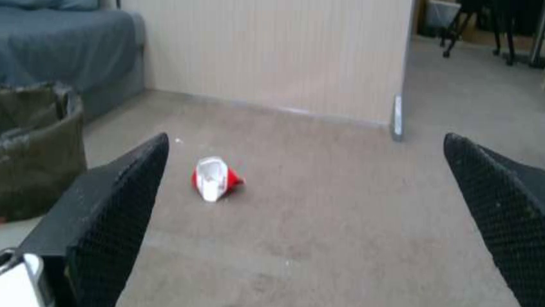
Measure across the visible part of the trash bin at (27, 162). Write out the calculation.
Physical size ≈ 23.2 cm
Opposite edges: (27, 86), (27, 218)
Apparent size = 218 − 86 = 132 px
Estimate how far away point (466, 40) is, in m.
3.45
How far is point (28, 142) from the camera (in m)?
0.47
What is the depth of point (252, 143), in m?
1.15
